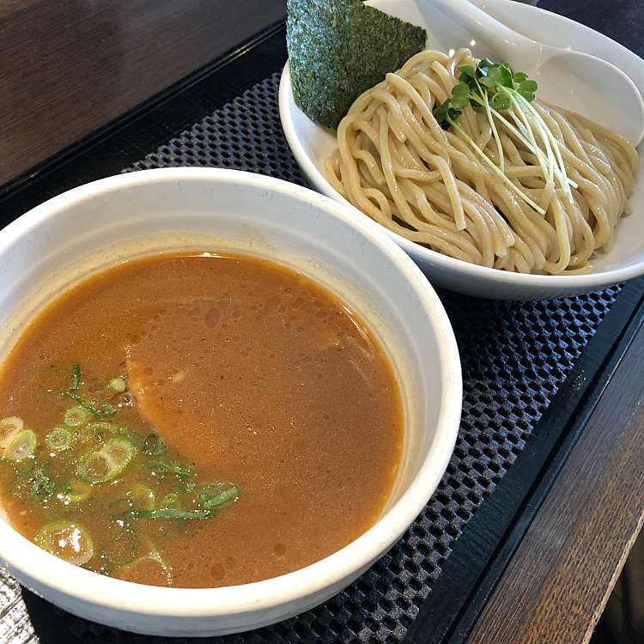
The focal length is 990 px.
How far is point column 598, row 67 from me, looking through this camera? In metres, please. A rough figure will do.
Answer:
~0.48 metres
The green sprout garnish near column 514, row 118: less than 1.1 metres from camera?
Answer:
yes
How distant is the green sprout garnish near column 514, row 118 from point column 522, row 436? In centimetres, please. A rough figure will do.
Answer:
~16 centimetres
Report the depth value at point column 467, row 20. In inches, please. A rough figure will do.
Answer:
~19 inches
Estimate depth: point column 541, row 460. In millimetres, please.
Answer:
~367 millimetres
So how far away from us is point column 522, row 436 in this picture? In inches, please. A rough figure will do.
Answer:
~15 inches
